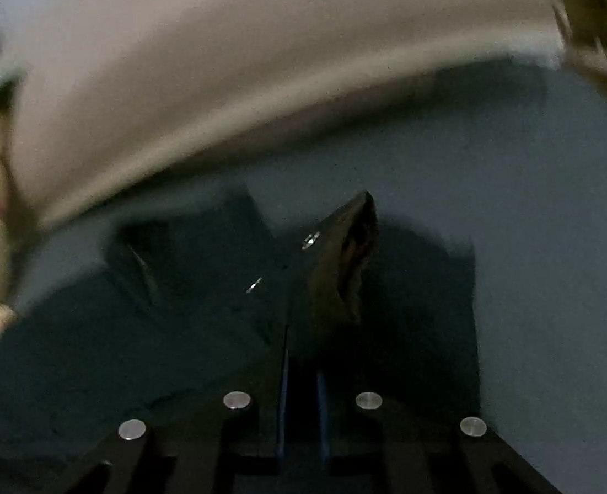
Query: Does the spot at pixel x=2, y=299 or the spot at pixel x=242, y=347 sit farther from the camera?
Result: the spot at pixel x=2, y=299
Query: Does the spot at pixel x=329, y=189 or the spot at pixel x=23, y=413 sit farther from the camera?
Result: the spot at pixel x=329, y=189
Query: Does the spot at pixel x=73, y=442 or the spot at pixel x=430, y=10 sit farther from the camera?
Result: the spot at pixel x=430, y=10
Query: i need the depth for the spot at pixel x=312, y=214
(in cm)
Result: 35 centimetres
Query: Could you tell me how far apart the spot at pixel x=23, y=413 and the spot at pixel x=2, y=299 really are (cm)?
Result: 27 centimetres
